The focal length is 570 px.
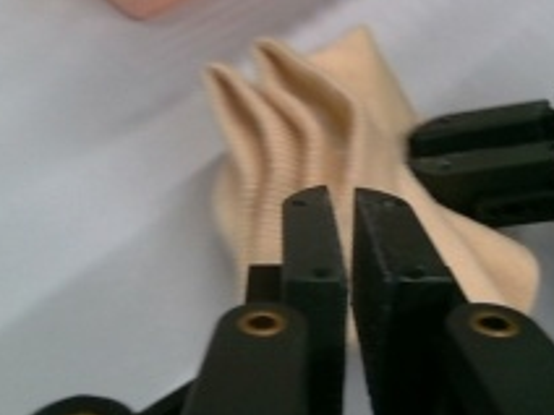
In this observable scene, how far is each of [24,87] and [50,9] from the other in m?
0.036

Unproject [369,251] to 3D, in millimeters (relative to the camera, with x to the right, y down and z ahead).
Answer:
(15, 7, 90)

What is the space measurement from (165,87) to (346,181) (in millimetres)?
74

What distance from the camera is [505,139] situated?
6.47 inches

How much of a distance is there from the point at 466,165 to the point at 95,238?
0.101 meters

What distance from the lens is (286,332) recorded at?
0.234ft

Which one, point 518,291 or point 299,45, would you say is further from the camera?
point 299,45

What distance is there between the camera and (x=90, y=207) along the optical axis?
15.0 centimetres

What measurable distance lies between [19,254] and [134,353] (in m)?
0.037

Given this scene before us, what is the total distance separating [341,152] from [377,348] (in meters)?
0.073

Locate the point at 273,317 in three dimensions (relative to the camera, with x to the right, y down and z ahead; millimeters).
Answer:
(0, 15, 75)

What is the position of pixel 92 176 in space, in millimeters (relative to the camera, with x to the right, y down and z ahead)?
(-50, -8, 156)

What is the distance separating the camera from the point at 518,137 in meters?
0.163

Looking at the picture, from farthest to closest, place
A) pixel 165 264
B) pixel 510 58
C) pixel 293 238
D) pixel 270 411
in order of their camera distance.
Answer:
1. pixel 510 58
2. pixel 165 264
3. pixel 293 238
4. pixel 270 411

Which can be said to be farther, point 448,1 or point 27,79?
point 448,1

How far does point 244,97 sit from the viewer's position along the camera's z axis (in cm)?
14.8

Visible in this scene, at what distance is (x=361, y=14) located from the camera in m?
0.234

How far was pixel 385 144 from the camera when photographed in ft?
0.509

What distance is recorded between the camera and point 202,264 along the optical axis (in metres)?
0.150

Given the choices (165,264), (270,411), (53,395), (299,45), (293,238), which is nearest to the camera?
(270,411)

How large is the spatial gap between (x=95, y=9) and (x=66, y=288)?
0.102 meters

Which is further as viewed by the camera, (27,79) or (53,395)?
(27,79)

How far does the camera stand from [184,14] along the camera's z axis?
0.203 metres
